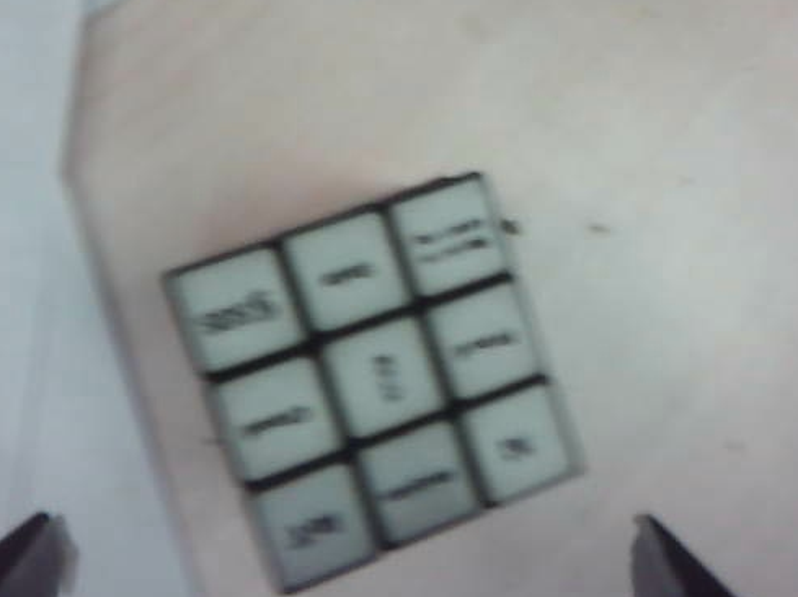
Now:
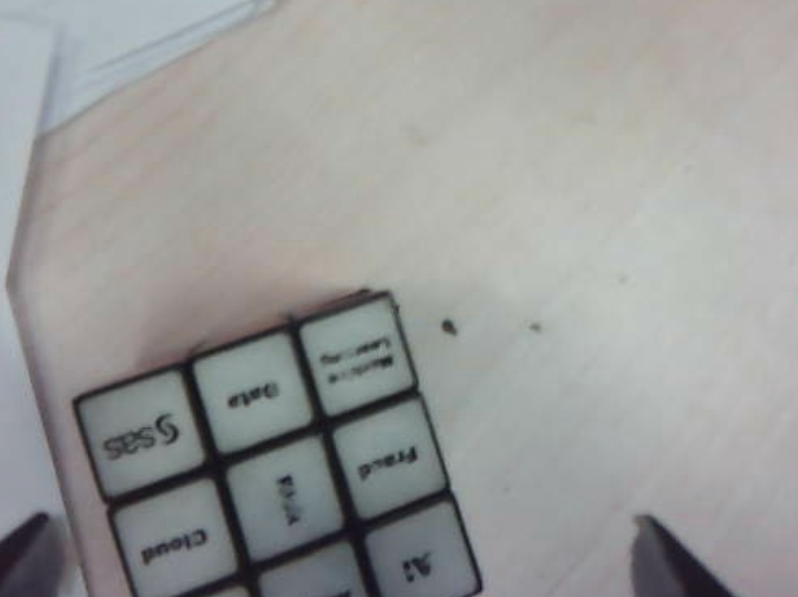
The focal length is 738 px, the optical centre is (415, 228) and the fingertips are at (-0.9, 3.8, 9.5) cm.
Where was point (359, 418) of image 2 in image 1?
[453, 300]
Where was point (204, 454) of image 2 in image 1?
[301, 332]
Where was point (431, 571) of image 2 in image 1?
[529, 453]
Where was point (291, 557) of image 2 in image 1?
[392, 435]
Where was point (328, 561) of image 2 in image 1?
[428, 440]
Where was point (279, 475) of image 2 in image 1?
[377, 354]
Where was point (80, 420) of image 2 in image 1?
[171, 296]
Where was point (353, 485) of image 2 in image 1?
[450, 366]
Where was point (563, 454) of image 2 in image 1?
[627, 354]
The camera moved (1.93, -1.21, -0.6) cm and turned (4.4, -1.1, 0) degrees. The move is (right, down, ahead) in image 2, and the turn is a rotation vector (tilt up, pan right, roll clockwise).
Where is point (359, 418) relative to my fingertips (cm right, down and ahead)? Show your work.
In image 1: (453, 300)
Lens distortion: small
Without the rotation = (453, 300) rotated by (-4.4, 1.1, 0) degrees = (468, 358)
Parallax in x = 468 - 359 = 109 px
Pixels from centre = 468 - 415 = 53 px
Depth = (focal length * move right - pixels from centre * move ahead) / parallax = (738 * 1.93 - 53 * (-0.6)) / 109 = (1424.34 - (-31.8)) / 109 = 1456.14 / 109 = 13.4 cm
Right of the camera = (x - centre x) * depth / focal length = (359 - 415) * 13.4 / 738 = -1.0 cm
Down from the camera = (y - centre y) * depth / focal length = (418 - 228) * 13.4 / 738 = 3.4 cm
Offset = (right, down, depth) - fingertips = (-1.0, 3.4, 13.4) - (-0.9, 3.8, 9.5) = (-0.1, -0.4, 3.9) cm
Would the fingertips close on that exact spot? no
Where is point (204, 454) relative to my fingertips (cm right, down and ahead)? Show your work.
In image 1: (301, 332)
Lens distortion: small
Without the rotation = (301, 332) rotated by (-4.4, 1.1, 0) degrees = (314, 390)
Parallax in x = 314 - 204 = 110 px
Pixels from centre = 314 - 415 = -101 px
Depth = (focal length * move right - pixels from centre * move ahead) / parallax = (738 * 1.93 - (-101) * (-0.6)) / 110 = (1424.34 - 60.6) / 110 = 1363.74 / 110 = 12.4 cm
Right of the camera = (x - centre x) * depth / focal length = (204 - 415) * 12.4 / 738 = -3.5 cm
Down from the camera = (y - centre y) * depth / focal length = (454 - 228) * 12.4 / 738 = 3.8 cm
Offset = (right, down, depth) - fingertips = (-3.5, 3.8, 12.4) - (-0.9, 3.8, 9.5) = (-2.6, 0.0, 2.9) cm
Would the fingertips close on that exact spot? no
